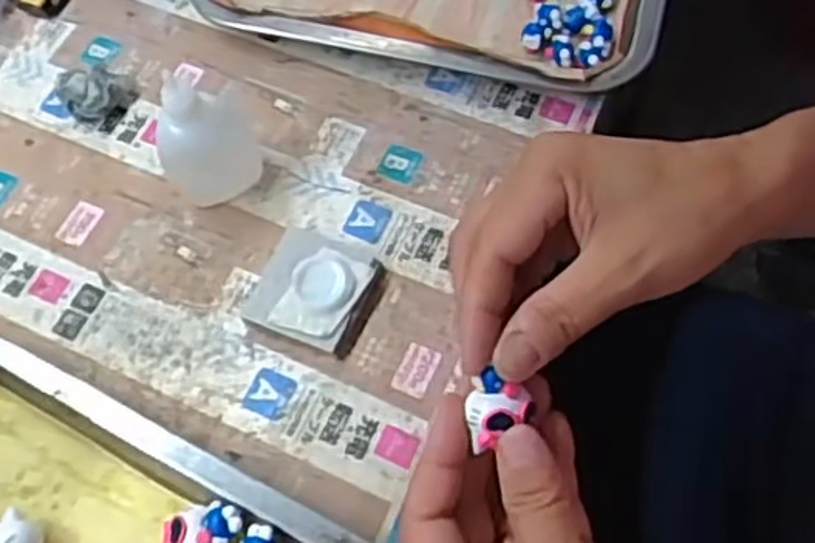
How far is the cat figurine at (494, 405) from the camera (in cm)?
32.0
